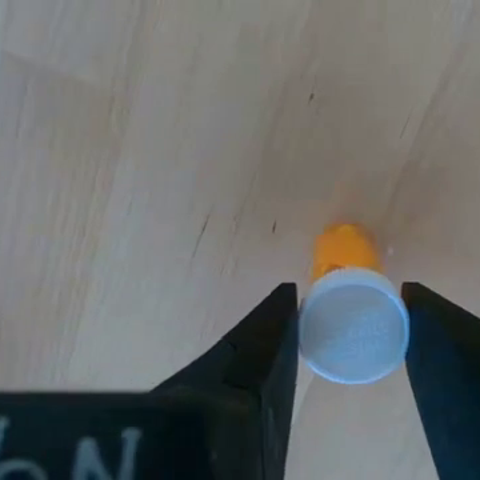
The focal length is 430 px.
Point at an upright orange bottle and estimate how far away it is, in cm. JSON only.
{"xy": [351, 310], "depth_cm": 9.2}
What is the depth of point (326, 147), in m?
0.143
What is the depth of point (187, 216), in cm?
15.1
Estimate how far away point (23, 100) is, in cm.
14.5
